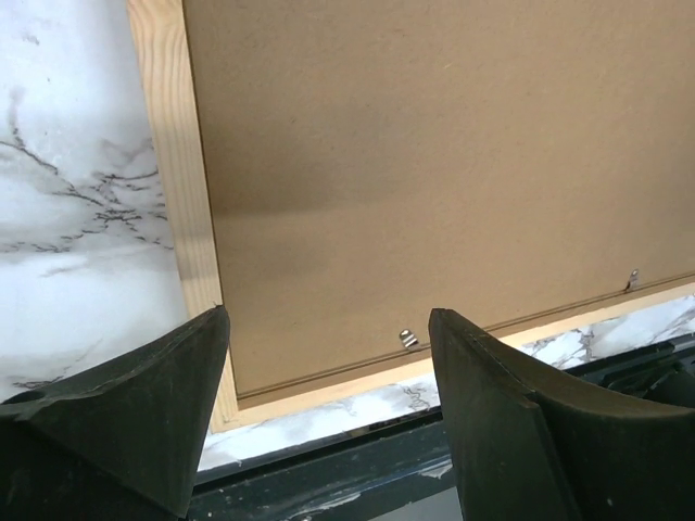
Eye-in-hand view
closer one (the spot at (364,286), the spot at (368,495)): The spot at (364,286)
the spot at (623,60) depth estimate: 21.3 cm
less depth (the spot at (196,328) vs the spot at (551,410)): The spot at (551,410)
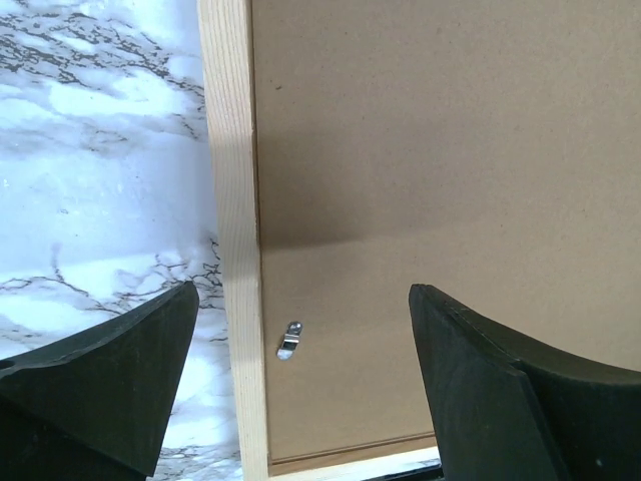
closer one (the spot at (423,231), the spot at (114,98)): The spot at (114,98)
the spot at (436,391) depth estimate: 11.9 cm
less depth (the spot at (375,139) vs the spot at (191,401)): The spot at (375,139)
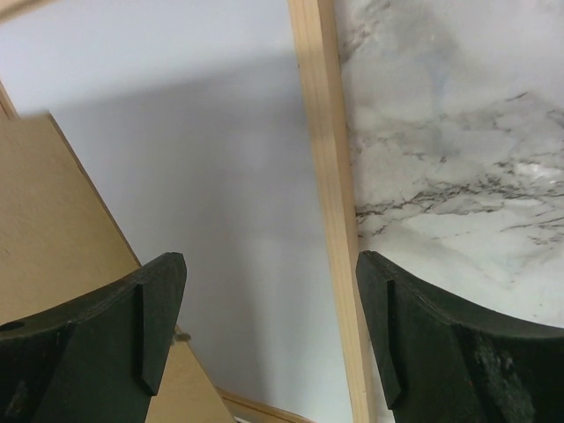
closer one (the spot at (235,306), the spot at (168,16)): The spot at (168,16)
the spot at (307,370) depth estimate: 32.1 cm
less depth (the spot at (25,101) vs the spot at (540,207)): The spot at (540,207)
